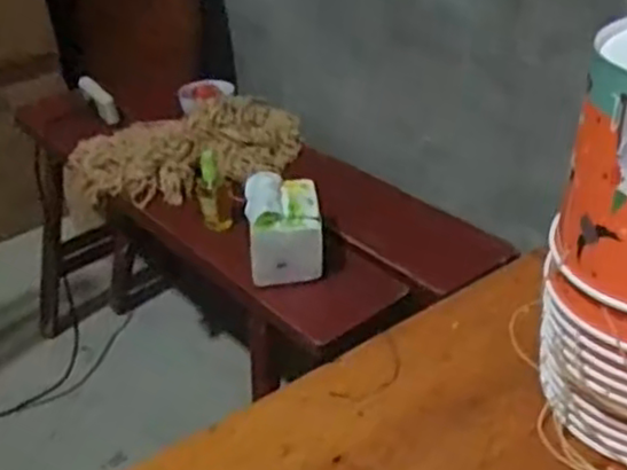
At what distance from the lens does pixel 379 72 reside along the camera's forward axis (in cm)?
144.3

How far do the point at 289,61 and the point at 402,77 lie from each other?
327 millimetres

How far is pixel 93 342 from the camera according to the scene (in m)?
1.649

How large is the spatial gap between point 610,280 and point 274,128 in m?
0.936

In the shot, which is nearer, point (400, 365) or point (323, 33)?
point (400, 365)

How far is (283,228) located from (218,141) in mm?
348

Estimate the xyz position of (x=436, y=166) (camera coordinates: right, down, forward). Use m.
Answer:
(0.220, -0.123, 1.387)

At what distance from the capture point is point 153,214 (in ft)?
3.936

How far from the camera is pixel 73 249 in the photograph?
64.65 inches

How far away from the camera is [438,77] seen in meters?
1.321

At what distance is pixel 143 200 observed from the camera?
1216 mm

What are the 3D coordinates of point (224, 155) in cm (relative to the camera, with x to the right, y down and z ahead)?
(-14.1, -12.6, 123.8)

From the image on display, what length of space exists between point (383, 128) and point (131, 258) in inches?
24.89

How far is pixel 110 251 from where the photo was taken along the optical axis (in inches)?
67.14

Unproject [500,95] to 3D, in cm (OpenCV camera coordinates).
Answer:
(28.9, -21.5, 118.7)

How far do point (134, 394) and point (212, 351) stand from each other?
0.185 meters

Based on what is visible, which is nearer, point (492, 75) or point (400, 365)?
point (400, 365)

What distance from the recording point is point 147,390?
1.595m

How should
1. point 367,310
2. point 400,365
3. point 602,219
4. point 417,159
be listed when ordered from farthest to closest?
point 417,159 > point 367,310 > point 400,365 > point 602,219

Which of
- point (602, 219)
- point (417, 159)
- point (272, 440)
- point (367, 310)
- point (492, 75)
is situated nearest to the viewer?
point (602, 219)

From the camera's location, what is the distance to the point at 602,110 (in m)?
0.422

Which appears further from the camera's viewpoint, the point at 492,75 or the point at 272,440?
the point at 492,75

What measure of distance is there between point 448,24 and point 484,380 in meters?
0.817
